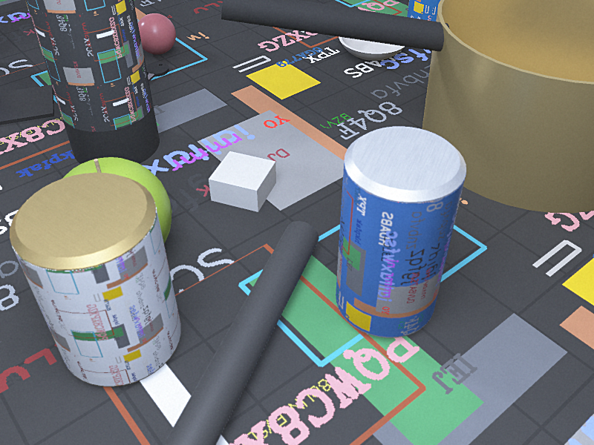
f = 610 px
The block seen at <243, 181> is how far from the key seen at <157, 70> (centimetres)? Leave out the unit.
23.6
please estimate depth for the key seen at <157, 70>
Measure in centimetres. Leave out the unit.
64.1
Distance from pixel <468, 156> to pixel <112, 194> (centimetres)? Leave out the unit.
28.5
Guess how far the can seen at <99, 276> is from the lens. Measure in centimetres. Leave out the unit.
29.9
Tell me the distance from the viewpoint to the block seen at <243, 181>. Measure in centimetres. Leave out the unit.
47.3
